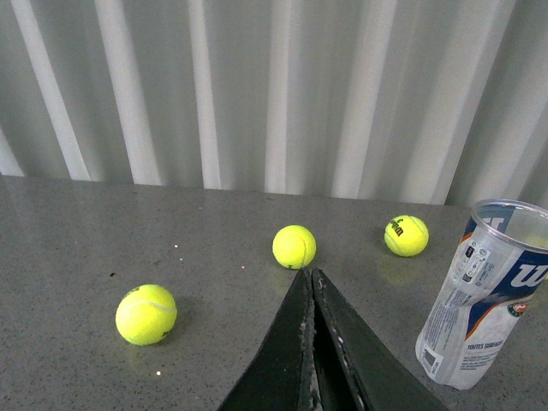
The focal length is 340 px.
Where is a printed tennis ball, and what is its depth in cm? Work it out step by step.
Location: (147, 310)
Edge pixels: (126, 294), (166, 334)
Span in the image = sqrt((166 - 126)^2 + (334 - 294)^2) = 57 px
Actual span: about 6.4 cm
Depth = focal length * actual span / span in the image = 340 * 6.4 / 57 = 38.2 cm
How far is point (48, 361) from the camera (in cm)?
37.7
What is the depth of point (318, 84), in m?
0.638
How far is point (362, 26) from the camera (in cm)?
57.4
